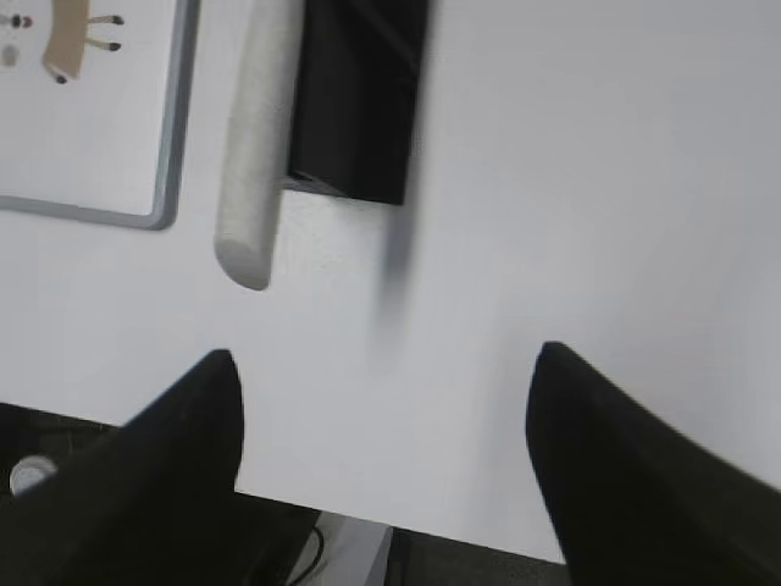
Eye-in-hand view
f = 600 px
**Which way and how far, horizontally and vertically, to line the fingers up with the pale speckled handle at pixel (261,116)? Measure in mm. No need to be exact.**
41 to the left, 36 up

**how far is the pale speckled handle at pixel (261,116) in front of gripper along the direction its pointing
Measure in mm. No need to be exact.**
114

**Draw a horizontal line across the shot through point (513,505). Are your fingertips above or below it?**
above

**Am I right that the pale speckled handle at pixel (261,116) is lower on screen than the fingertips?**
no

